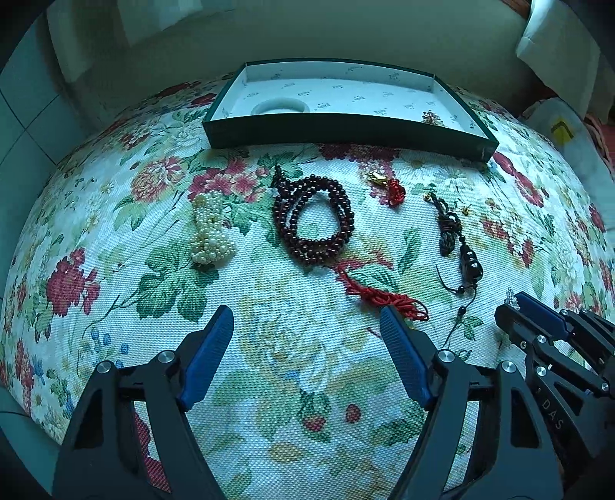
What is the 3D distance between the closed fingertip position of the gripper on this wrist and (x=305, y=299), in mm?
16

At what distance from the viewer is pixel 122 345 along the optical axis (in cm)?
12.4

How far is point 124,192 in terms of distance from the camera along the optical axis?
7.82 inches

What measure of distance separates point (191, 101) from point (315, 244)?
0.379 meters

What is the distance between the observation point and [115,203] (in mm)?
191

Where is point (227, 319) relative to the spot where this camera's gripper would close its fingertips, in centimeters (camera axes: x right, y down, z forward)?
(-3.9, 0.0, -2.1)

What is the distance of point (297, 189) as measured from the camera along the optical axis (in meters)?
0.184

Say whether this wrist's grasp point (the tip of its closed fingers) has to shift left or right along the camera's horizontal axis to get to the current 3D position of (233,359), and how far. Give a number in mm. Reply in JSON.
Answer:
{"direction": "left", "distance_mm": 44}

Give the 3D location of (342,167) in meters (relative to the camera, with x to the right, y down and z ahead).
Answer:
(0.032, -0.073, 0.203)

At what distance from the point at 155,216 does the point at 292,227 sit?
127mm

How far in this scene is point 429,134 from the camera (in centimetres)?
19.7

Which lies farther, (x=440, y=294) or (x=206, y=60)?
(x=206, y=60)

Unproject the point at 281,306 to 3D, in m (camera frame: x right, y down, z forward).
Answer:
(-0.016, 0.036, 0.143)

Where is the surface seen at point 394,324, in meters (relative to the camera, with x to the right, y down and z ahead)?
(0.040, 0.034, 0.098)

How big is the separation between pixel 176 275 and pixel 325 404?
0.133m

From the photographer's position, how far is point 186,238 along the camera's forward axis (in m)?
0.168

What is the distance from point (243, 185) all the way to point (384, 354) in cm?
16.8

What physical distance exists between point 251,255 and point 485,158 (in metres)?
0.283

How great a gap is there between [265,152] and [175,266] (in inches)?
5.28

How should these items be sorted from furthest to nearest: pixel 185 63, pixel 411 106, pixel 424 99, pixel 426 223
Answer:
pixel 185 63 > pixel 424 99 > pixel 411 106 > pixel 426 223

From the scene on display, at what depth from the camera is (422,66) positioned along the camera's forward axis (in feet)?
1.425

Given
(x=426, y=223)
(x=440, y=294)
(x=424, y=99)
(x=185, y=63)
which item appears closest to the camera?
(x=440, y=294)

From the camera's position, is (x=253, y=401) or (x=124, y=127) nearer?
(x=253, y=401)

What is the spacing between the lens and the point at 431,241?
165 mm

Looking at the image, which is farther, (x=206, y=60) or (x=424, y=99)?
(x=206, y=60)

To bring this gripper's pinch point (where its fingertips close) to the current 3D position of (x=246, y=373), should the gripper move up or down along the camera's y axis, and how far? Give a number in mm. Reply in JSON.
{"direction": "down", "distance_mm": 39}

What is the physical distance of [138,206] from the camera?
0.187 meters
